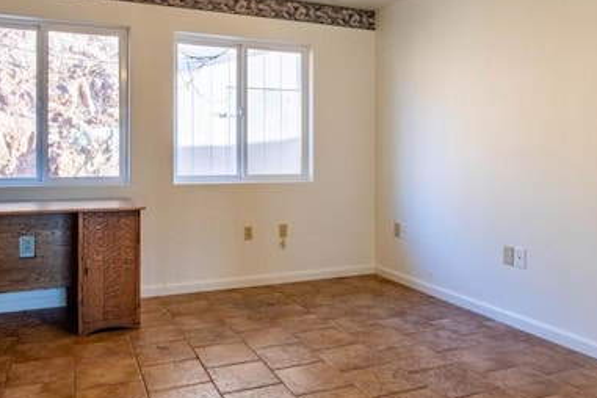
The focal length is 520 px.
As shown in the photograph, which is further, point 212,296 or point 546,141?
point 212,296

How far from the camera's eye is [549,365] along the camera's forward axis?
275cm

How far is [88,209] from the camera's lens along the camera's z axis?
309 centimetres

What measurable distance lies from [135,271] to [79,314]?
1.29 feet

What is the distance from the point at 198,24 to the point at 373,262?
254cm

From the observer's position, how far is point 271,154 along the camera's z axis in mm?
4420

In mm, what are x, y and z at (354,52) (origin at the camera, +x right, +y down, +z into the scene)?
(501, -1303, 4547)

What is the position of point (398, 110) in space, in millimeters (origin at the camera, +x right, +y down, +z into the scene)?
(841, -748, 4337)

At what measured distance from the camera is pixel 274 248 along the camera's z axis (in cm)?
437

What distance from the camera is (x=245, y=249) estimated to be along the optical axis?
4257 mm

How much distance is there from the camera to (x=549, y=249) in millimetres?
3083

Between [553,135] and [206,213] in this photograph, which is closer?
[553,135]

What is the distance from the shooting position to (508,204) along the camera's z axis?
3.35 m

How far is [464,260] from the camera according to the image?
147 inches

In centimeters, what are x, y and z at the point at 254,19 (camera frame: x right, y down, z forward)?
(-36, -146, 415)

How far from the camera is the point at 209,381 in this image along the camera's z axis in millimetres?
2545

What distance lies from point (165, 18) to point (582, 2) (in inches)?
109

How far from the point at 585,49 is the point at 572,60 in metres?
0.09

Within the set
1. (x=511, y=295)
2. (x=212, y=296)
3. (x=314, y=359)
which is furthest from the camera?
(x=212, y=296)

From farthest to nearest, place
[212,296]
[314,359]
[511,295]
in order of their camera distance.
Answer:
[212,296] → [511,295] → [314,359]

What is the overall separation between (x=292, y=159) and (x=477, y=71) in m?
1.69

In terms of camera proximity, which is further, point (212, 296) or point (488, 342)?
point (212, 296)

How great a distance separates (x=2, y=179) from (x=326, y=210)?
2.49 m
